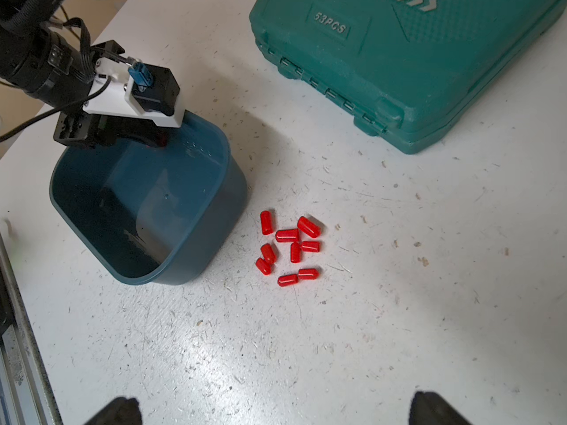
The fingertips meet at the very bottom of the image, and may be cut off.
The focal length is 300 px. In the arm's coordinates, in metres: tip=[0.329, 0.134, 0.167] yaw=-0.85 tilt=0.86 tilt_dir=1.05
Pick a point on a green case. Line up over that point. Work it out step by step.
Green case: pixel (401, 52)
Where the gripper would land: (339, 381)
Gap right in the image ≈ 0.074 m
Gap up in the image ≈ 0.234 m
Image right, in the arm's axes = (cos(yaw), sin(yaw)) = (cos(-0.85), sin(-0.85)) = (0.660, -0.751)
Image up, in the arm's axes = (-sin(yaw), cos(yaw)) = (0.751, 0.660)
Move = gap right × image right + gap up × image up = 0.074 × (0.660, -0.751) + 0.234 × (0.751, 0.660) = (0.225, 0.099) m
Target = tip + move = (0.329, 0.134) + (0.225, 0.099) = (0.554, 0.233) m
Distance to move = √(0.225² + 0.099²) = 0.246 m
Lined up before the move (within 0.02 m)? 0.246 ≥ 0.02, so no
